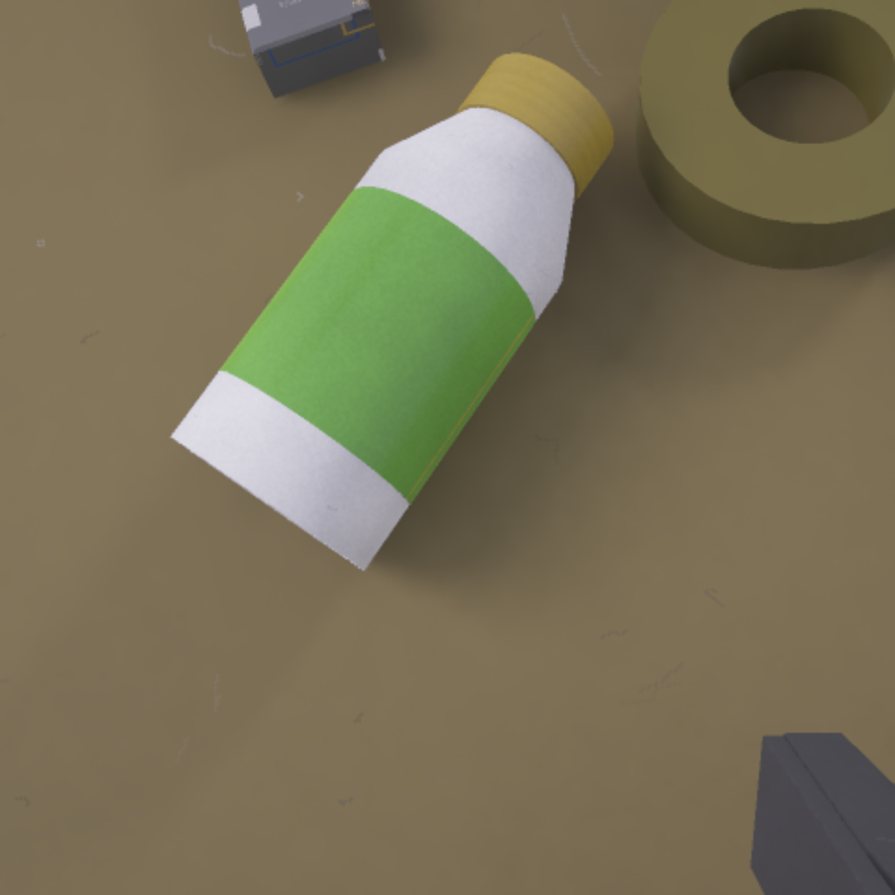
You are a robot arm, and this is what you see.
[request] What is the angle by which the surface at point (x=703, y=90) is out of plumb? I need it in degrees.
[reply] about 90°
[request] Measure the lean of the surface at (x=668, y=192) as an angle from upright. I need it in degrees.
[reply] about 0°
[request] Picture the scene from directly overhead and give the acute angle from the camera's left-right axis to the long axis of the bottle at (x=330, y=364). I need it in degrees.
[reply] about 56°
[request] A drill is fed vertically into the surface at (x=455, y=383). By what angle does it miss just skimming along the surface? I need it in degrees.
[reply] about 25°
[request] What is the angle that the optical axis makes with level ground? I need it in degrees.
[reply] about 71°
